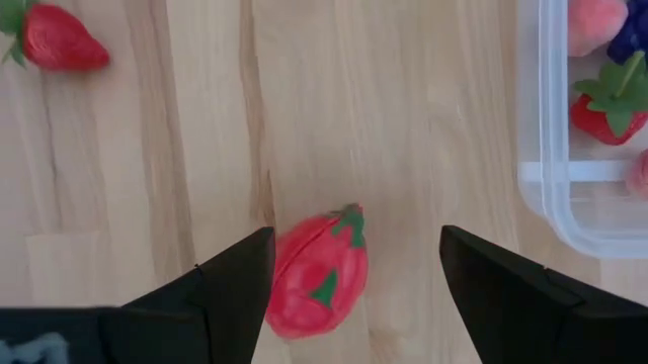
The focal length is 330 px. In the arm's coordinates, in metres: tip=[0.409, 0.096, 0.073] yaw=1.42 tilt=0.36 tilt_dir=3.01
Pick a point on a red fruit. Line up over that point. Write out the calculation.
Red fruit: at (319, 273)
Spot straight below the gripper: (349, 225)
Gap right in the picture ≈ -0.014 m
Gap up in the picture ≈ -0.020 m
Picture right, in the arm's axes = (cos(yaw), sin(yaw)) = (cos(1.42), sin(1.42)) = (0.150, 0.989)
Picture up, in the arm's axes = (-sin(yaw), cos(yaw)) = (-0.989, 0.150)
Move = gap right × picture right + gap up × picture up = -0.014 × (0.150, 0.989) + (-0.020) × (-0.989, 0.150) = (0.018, -0.017) m
Goal = tip + move = (0.409, 0.096) + (0.018, -0.017) = (0.427, 0.079) m
Length of the move = √(0.018² + (-0.017)²) = 0.025 m
Lined up before moving (within 0.02 m)? 0.025 ≥ 0.02, so no
